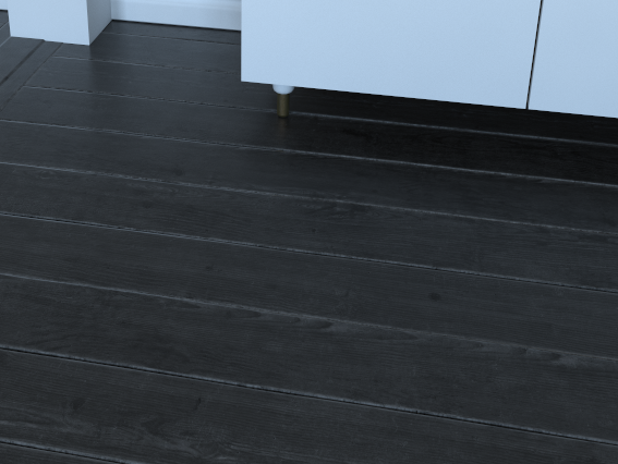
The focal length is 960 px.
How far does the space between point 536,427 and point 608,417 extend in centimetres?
11

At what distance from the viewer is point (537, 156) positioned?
81.7 inches

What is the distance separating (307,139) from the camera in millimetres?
2098

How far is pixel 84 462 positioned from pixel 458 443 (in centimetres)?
51

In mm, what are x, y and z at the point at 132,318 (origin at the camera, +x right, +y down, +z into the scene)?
(-287, 138, 1599)

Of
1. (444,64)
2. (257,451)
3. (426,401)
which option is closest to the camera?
(257,451)

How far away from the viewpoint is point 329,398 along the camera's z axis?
148 centimetres

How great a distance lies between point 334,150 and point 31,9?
3.13ft

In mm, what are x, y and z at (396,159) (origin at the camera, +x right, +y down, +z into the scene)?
(183, -152, 2043)

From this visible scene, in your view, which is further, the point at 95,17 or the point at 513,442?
the point at 95,17

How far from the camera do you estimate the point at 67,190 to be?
74.8 inches

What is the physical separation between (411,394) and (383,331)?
0.14m

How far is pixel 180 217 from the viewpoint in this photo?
6.03ft

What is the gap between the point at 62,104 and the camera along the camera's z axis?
2191mm

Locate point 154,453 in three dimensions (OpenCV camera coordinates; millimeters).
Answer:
(-212, 297, 1379)

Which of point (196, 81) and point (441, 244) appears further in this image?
point (196, 81)

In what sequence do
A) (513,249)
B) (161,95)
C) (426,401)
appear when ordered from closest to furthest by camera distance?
1. (426,401)
2. (513,249)
3. (161,95)

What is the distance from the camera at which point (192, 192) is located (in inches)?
75.2

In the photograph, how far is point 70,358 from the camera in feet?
5.00

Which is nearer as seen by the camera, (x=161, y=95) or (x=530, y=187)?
(x=530, y=187)

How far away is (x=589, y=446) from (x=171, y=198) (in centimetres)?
87

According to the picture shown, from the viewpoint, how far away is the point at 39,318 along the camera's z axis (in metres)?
1.59

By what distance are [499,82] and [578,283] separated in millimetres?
461
